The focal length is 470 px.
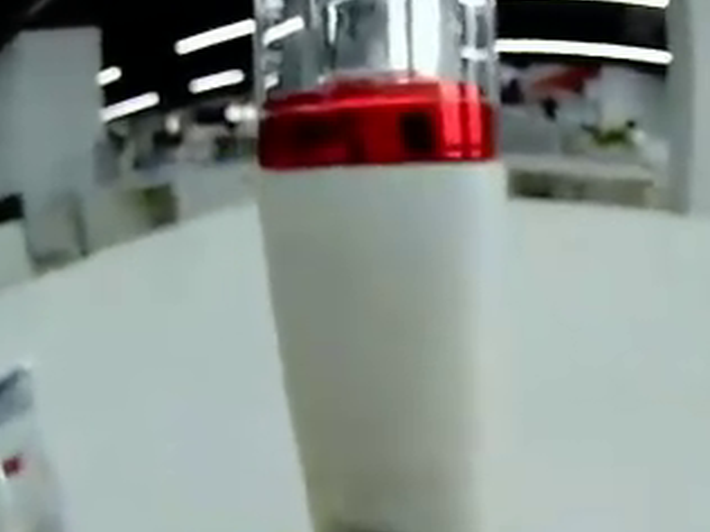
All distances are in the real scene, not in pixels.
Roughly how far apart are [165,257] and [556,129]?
323.2 centimetres

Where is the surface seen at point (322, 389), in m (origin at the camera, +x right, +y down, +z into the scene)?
(-0.006, 0.021, 0.082)

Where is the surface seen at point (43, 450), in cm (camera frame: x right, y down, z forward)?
(-16.1, 8.4, 19.1)

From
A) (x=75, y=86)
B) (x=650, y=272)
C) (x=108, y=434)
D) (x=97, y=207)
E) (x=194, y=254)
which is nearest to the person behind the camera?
(x=108, y=434)

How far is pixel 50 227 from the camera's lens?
11.402ft

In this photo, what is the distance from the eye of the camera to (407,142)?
0.07m

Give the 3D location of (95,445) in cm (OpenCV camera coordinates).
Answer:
(-12.8, 8.0, 19.5)

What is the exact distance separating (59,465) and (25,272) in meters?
2.13

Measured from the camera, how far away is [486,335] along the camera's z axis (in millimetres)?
79

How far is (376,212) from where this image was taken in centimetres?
7.3

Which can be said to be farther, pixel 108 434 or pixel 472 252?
pixel 108 434

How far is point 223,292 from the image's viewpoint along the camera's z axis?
408 mm

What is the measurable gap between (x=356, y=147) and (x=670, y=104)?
295.0 centimetres

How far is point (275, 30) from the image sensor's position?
0.07m

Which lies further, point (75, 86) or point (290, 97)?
point (75, 86)

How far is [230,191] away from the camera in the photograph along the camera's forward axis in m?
2.77

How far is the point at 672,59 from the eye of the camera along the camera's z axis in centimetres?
209.8

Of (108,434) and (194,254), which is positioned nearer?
(108,434)

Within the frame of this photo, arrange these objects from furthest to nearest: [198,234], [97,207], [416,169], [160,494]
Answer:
[97,207] > [198,234] > [160,494] > [416,169]

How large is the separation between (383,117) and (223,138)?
4649 millimetres

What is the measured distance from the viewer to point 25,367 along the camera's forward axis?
11.33 inches

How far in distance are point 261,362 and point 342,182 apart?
215 millimetres

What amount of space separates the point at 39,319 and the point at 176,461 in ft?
1.05
